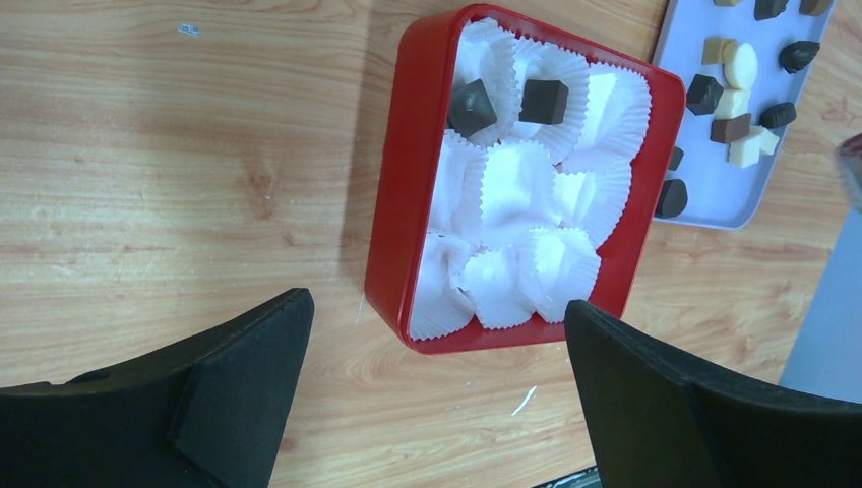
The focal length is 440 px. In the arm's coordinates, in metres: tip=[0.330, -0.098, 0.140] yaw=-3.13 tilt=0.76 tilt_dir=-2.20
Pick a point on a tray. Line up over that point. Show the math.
Tray: at (726, 187)
Going straight down, the gripper lands at: (331, 224)
Offset right in the image ≈ 0.403 m
Offset up in the image ≈ -0.002 m
Image right, in the arm's axes = (cos(yaw), sin(yaw)) = (cos(-3.13), sin(-3.13)) = (-1.000, -0.012)
Image up, in the arm's axes = (-sin(yaw), cos(yaw)) = (0.012, -1.000)
Move = offset right × image right + offset up × image up = 0.403 × (-1.000, -0.012) + (-0.002) × (0.012, -1.000) = (-0.403, -0.003) m
Goal = tip + move = (0.330, -0.098) + (-0.403, -0.003) = (-0.073, -0.101) m
Length of the move = √((-0.403)² + (-0.003)²) = 0.403 m
Lined up before moving (within 0.02 m)? 0.403 ≥ 0.02, so no
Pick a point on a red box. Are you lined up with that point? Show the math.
Red box: at (429, 41)
Going straight down, the gripper lands at: (331, 224)
Offset right in the image ≈ 0.042 m
Offset up in the image ≈ 0.097 m
Image right, in the arm's axes = (cos(yaw), sin(yaw)) = (cos(-3.13), sin(-3.13)) = (-1.000, -0.012)
Image up, in the arm's axes = (-sin(yaw), cos(yaw)) = (0.012, -1.000)
Move = offset right × image right + offset up × image up = 0.042 × (-1.000, -0.012) + 0.097 × (0.012, -1.000) = (-0.041, -0.098) m
Goal = tip + move = (0.330, -0.098) + (-0.041, -0.098) = (0.289, -0.196) m
Length of the move = √((-0.041)² + (-0.098)²) = 0.106 m
Lined up (within 0.02 m)? 0.106 ≥ 0.02, so no
